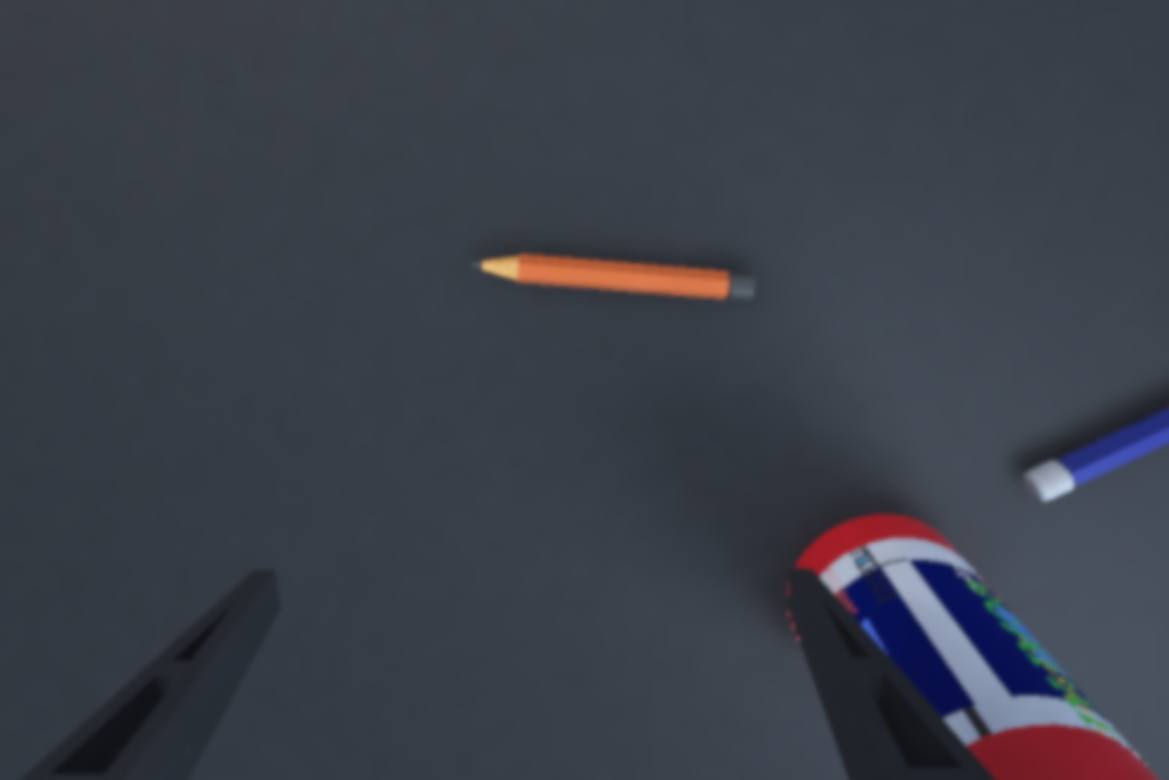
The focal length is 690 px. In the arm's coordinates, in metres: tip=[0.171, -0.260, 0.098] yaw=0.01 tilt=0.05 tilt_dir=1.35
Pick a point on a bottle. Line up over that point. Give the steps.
Bottle: pixel (1006, 697)
Going straight down, the gripper lands at: (554, 383)
Gap right in the image ~ 0.114 m
Gap up in the image ~ -0.052 m
Image right, in the arm's axes = (cos(yaw), sin(yaw)) = (cos(0.01), sin(0.01)) = (1.000, 0.010)
Image up, in the arm's axes = (-sin(yaw), cos(yaw)) = (-0.010, 1.000)
Move = gap right * image right + gap up * image up = 0.114 * (1.000, 0.010) + (-0.052) * (-0.010, 1.000) = (0.115, -0.051) m
New position = tip + move = (0.171, -0.260) + (0.115, -0.051) = (0.286, -0.311) m
Length of the move = sqrt(0.115**2 + (-0.051)**2) = 0.126 m
Already lined up (within 0.02 m)? 0.126 >= 0.02, so no
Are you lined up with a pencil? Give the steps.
Pencil: pixel (622, 277)
Going straight down, the gripper lands at: (554, 383)
Gap right in the image ~ 0.022 m
Gap up in the image ~ 0.039 m
Image right, in the arm's axes = (cos(yaw), sin(yaw)) = (cos(0.01), sin(0.01)) = (1.000, 0.010)
Image up, in the arm's axes = (-sin(yaw), cos(yaw)) = (-0.010, 1.000)
Move = gap right * image right + gap up * image up = 0.022 * (1.000, 0.010) + 0.039 * (-0.010, 1.000) = (0.022, 0.039) m
New position = tip + move = (0.171, -0.260) + (0.022, 0.039) = (0.193, -0.221) m
Length of the move = sqrt(0.022**2 + 0.039**2) = 0.045 m
Lined up (within 0.02 m)? 0.045 >= 0.02, so no
